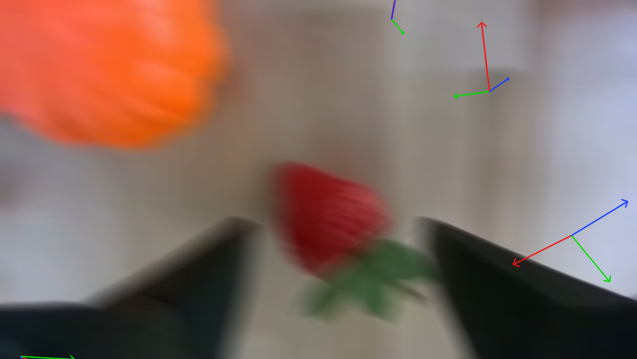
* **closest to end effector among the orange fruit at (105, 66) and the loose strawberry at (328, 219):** the loose strawberry
